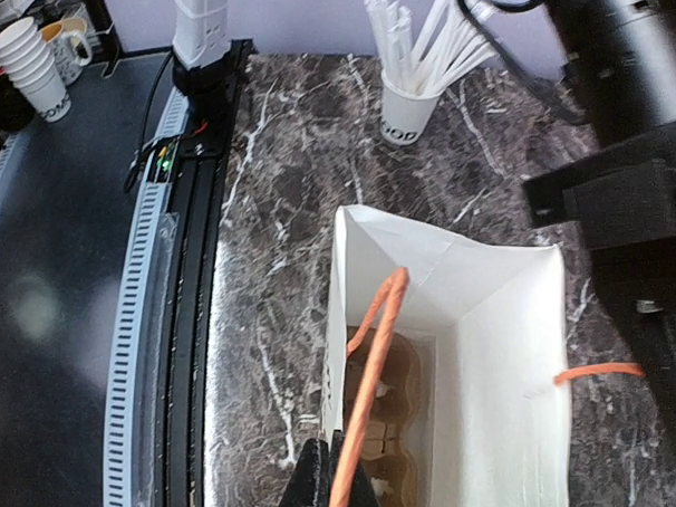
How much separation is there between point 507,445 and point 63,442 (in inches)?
18.92

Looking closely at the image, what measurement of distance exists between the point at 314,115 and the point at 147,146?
0.269m

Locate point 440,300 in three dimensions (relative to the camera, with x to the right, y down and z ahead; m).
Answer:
(0.061, 0.028, 0.220)

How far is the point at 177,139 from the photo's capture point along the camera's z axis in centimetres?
54.1

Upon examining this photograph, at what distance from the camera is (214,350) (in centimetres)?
41.9

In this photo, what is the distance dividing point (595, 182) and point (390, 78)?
1.488ft

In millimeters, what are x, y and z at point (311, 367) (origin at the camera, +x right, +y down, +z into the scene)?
(-29, 129, 418)

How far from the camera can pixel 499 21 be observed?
24.60 inches

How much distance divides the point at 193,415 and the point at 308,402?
13.5 centimetres

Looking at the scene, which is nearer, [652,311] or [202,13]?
[652,311]

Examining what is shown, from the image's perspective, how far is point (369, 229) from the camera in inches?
6.59

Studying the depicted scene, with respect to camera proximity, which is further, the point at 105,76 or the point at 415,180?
the point at 105,76

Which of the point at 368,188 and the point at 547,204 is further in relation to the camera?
the point at 368,188

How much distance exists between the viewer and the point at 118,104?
576 mm

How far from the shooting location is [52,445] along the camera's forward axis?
342 millimetres

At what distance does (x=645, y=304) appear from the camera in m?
0.083

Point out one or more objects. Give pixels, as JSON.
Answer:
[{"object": "brown cardboard insert", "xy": [386, 437]}]

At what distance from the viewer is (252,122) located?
567 mm
